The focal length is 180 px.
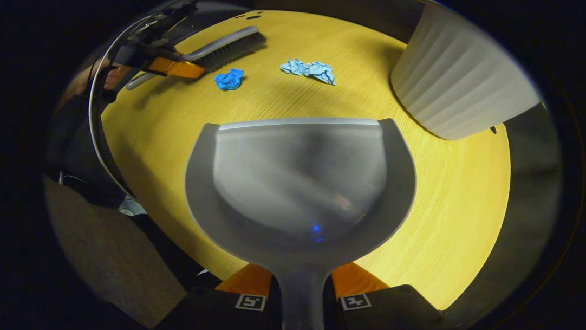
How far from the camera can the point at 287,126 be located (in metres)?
0.182

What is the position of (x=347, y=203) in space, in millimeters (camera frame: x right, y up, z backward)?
(54, -43, -163)

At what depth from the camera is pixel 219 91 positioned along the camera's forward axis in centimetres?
28.5

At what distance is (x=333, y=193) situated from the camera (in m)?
0.169

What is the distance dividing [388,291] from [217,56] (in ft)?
1.452

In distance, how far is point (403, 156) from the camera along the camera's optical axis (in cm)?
14.4

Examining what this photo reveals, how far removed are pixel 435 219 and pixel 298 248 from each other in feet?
0.798

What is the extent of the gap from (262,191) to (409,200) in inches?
5.49

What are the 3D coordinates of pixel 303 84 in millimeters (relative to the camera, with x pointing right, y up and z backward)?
(18, 163, -279)

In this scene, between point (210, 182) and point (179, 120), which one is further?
point (179, 120)

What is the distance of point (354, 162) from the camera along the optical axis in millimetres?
174

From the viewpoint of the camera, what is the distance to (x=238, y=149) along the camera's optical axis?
0.605ft

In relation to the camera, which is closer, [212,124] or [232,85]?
[212,124]

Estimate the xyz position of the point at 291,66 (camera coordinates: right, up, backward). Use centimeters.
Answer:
(-0.4, 20.6, -27.2)

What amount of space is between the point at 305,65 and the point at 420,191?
12.36 inches

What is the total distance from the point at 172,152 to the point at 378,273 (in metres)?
0.412

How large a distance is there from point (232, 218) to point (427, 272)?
333 millimetres

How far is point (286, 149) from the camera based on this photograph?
0.183 meters

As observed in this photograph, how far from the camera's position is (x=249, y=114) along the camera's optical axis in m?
0.266

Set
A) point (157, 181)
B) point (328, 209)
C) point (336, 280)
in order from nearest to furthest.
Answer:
1. point (336, 280)
2. point (328, 209)
3. point (157, 181)

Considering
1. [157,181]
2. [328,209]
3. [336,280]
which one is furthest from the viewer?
[157,181]

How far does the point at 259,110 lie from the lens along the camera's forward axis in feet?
0.876

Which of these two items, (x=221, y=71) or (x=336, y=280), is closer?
(x=336, y=280)
